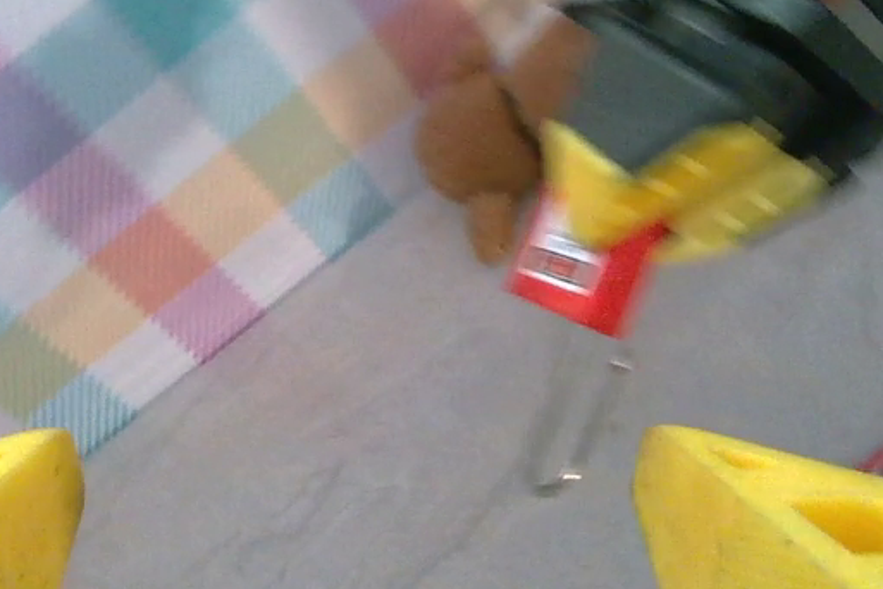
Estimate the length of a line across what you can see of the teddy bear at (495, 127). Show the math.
Actual size ≈ 10.3 cm
Opposite edges: (429, 102), (539, 144)
Apparent size = √((539 − 429)² + (144 − 102)²) = 118 px
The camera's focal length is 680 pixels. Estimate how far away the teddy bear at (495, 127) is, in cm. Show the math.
Distance from the camera = focal length × actual size / apparent size = 680 × 10.3 / 118 = 59.4 cm
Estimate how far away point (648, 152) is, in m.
0.183
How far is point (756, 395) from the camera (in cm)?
36.6
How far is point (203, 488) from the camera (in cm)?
57.4
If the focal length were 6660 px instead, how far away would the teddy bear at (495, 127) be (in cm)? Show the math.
Distance from the camera = focal length × actual size / apparent size = 6660 × 10.3 / 118 = 581.3 cm
